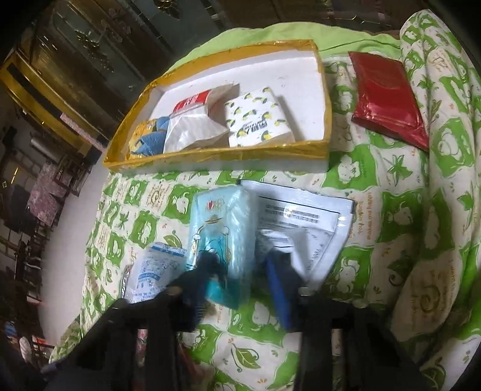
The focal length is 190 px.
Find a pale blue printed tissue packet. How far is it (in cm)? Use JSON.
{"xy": [224, 213], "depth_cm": 11.4}
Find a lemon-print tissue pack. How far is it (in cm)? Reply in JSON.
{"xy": [256, 120], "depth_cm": 14.7}
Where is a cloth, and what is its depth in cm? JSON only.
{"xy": [376, 268], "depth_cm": 8.9}
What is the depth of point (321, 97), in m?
0.153
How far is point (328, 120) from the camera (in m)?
0.100
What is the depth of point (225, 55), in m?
0.205
